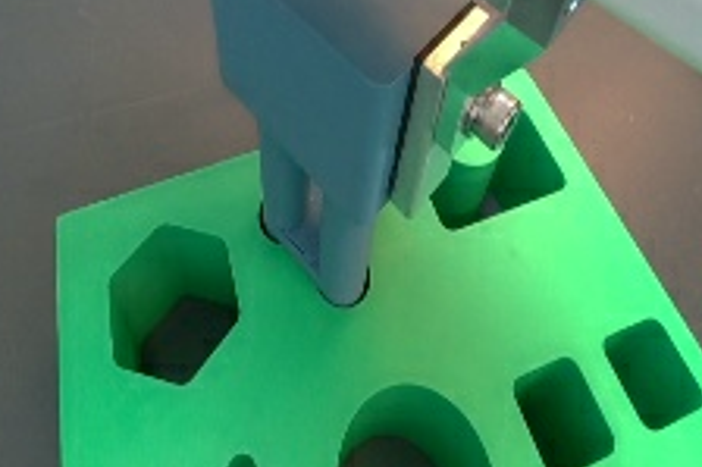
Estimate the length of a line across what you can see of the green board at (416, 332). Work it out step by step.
Real size ≈ 23.8 cm
Edges: (61, 332), (687, 332)
Apparent size = 687 − 61 = 626 px
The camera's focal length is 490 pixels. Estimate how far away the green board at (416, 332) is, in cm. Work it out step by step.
Distance = focal length × real size ÷ apparent size = 490 × 23.8 ÷ 626 = 18.6 cm
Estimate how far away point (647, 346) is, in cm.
19.4
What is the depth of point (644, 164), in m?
0.28
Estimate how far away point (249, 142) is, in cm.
29.0
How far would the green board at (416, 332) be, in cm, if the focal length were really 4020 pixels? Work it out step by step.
Distance = focal length × real size ÷ apparent size = 4020 × 23.8 ÷ 626 = 152.8 cm
